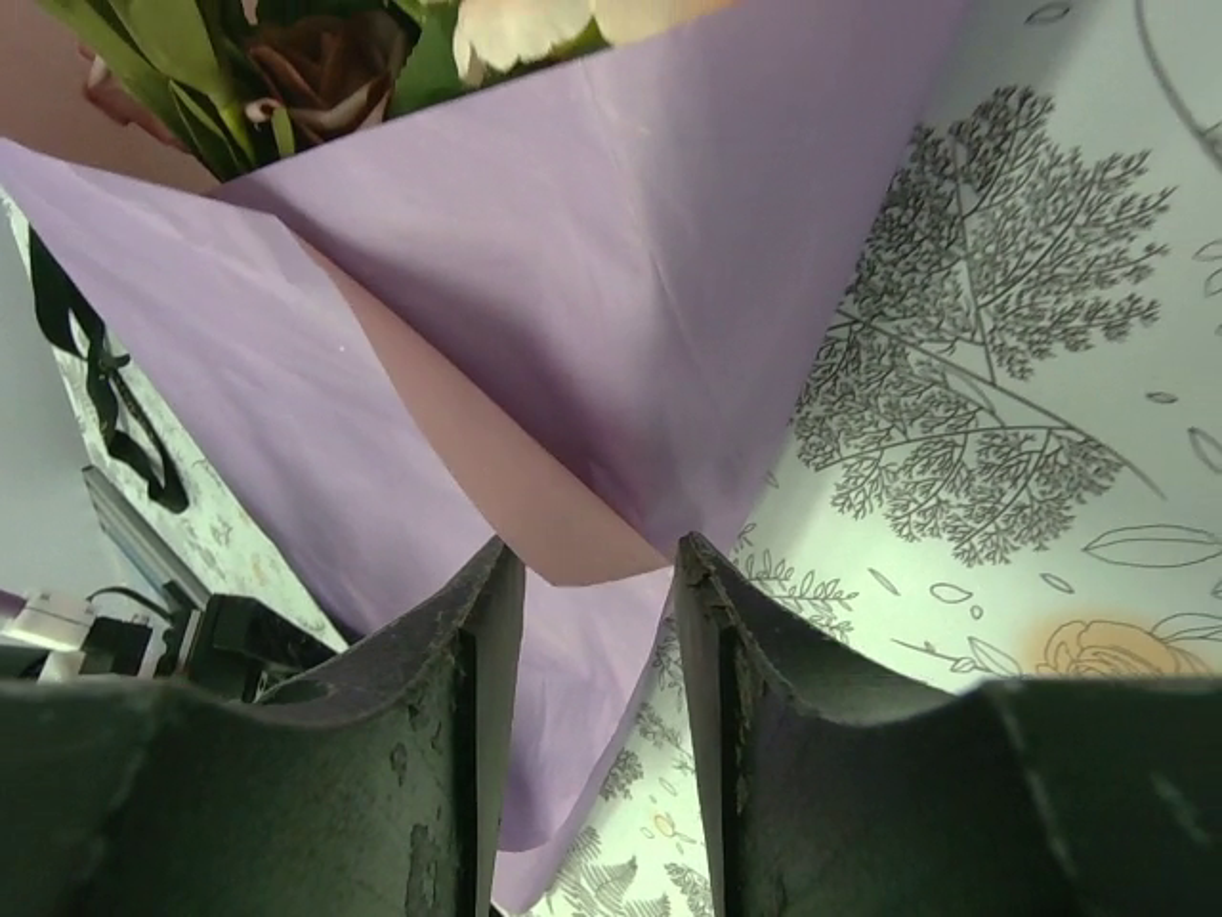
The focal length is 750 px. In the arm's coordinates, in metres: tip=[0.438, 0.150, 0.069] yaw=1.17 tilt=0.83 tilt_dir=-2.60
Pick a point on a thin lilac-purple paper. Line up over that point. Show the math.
Thin lilac-purple paper: at (621, 234)
Spot straight below the gripper: (623, 534)
Gap right in the image ≈ 0.003 m
Gap up in the image ≈ 0.061 m
Image right, in the arm's axes = (cos(yaw), sin(yaw)) = (cos(1.17), sin(1.17)) = (0.390, 0.921)
Image up, in the arm's axes = (-sin(yaw), cos(yaw)) = (-0.921, 0.390)
Move = gap right * image right + gap up * image up = 0.003 * (0.390, 0.921) + 0.061 * (-0.921, 0.390) = (-0.055, 0.027) m
New position = tip + move = (0.438, 0.150) + (-0.055, 0.027) = (0.383, 0.177) m
Distance to move = sqrt((-0.055)^2 + 0.027^2) = 0.061 m
Lined up before the move (within 0.02 m)? 0.061 >= 0.02, so no
